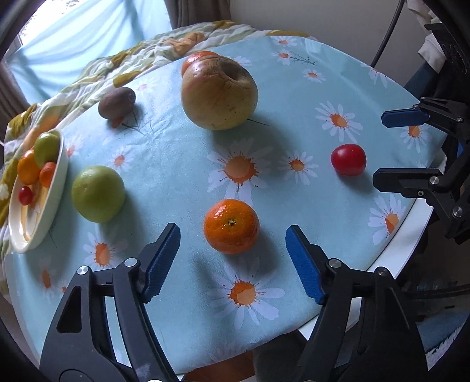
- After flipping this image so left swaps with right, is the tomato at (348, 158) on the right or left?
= left
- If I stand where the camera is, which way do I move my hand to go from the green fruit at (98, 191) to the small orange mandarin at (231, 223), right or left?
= right
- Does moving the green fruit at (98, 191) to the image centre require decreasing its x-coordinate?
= no
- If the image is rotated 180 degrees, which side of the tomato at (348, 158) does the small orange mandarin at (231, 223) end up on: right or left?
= right
